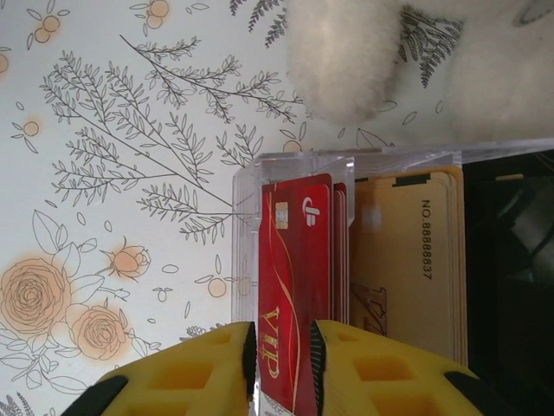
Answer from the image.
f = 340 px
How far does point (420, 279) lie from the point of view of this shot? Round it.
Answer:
4 inches
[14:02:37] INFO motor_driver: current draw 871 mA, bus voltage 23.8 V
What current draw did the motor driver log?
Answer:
871 mA
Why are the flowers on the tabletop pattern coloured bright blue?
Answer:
They aren't blue; the flowers in the pattern are a soft peach orange.
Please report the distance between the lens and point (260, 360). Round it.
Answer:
6 inches
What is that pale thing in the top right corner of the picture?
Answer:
Something white and fluffy
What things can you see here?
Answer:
There are red and gold cards in clear plastic holders, something white and fluffy, yellow gripper fingers and a floral-patterned surface.
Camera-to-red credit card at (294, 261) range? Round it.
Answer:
5 inches
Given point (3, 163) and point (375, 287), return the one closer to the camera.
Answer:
Point (375, 287)
